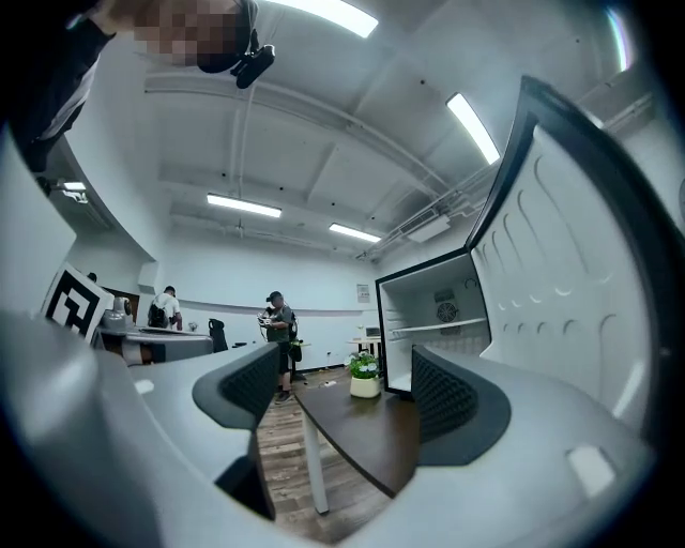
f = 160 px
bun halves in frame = N
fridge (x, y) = (428, 320)
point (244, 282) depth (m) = 3.17
